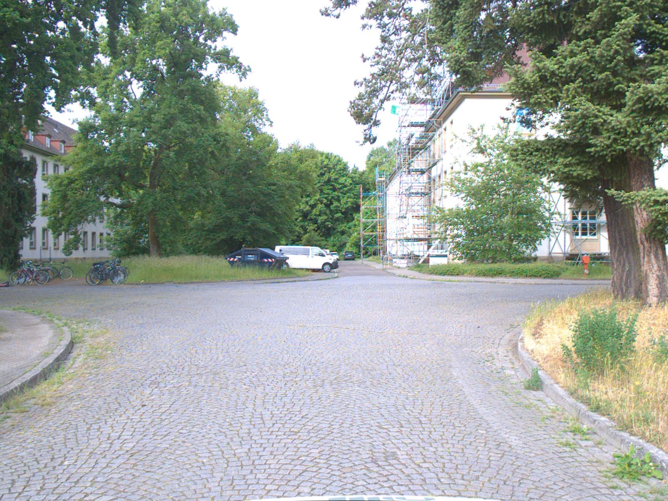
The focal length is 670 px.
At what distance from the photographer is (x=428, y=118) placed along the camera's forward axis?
53.8 m

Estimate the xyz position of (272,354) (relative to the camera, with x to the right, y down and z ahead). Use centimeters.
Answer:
(-92, 150, 1025)

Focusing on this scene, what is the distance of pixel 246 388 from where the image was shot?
775 centimetres

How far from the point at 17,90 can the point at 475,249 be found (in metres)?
26.8

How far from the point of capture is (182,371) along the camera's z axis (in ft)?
29.6

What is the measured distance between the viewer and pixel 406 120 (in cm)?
6067

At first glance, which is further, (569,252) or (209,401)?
(569,252)

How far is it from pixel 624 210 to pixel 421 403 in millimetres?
9346

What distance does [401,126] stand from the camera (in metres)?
60.3

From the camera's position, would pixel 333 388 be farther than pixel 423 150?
No

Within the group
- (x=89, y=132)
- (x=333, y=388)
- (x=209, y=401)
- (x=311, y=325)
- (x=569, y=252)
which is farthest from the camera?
(x=89, y=132)

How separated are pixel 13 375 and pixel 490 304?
13.6m

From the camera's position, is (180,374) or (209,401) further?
(180,374)

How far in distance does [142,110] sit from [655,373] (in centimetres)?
5154

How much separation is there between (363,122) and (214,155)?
40708 millimetres

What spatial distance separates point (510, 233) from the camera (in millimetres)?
39947

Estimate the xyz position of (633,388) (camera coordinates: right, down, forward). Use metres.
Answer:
(2.97, 1.31, 6.66)

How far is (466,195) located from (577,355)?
118 feet

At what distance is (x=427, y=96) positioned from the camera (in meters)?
14.6

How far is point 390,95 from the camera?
17.7 m

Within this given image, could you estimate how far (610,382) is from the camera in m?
7.18

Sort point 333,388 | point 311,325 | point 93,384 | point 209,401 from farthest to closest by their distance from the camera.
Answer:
point 311,325, point 93,384, point 333,388, point 209,401

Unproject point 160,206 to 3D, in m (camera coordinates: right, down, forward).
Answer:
(-13.63, -3.26, 53.26)
